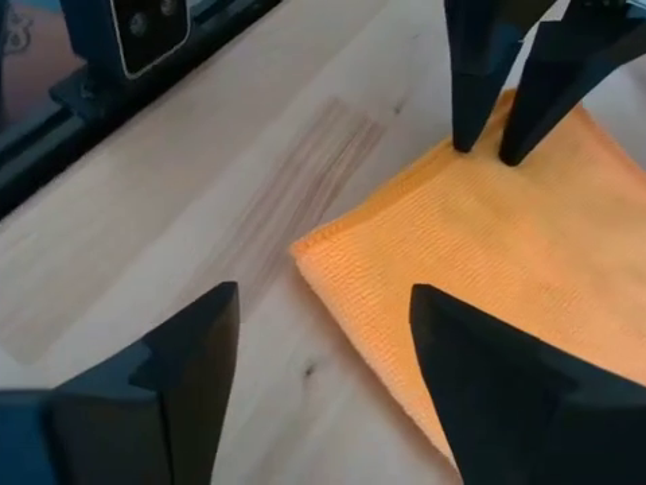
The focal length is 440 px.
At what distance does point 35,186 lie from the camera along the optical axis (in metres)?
0.165

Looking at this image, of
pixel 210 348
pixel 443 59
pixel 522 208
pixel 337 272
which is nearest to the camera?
pixel 210 348

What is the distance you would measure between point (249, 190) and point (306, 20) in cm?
12.8

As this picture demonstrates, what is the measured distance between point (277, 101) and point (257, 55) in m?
0.034

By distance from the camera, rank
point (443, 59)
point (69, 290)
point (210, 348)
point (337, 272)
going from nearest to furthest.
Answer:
1. point (210, 348)
2. point (69, 290)
3. point (337, 272)
4. point (443, 59)

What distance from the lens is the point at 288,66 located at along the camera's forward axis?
23.1 centimetres

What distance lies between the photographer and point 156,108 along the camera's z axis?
0.195 meters

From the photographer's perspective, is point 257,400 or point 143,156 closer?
point 257,400

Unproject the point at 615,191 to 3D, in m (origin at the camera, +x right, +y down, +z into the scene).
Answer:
(0.155, -0.027, 0.247)

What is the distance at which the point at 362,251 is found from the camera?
0.183 meters

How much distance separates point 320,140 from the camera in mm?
211

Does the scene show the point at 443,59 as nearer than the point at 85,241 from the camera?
No

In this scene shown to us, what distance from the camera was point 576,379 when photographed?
6.7 centimetres

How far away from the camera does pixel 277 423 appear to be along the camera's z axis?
14.4cm

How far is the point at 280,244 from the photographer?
178 millimetres

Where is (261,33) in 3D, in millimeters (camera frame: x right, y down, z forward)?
(-34, -115, 239)

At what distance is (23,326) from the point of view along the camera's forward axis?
136 mm

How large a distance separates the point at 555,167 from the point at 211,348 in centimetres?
22.5

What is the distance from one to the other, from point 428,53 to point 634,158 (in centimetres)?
13.2

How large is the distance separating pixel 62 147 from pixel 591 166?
0.870 feet

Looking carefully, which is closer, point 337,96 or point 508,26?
point 508,26

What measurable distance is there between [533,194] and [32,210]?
22.7 cm

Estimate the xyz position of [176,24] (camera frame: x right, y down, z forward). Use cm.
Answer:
(-6.5, -9.6, 18.8)
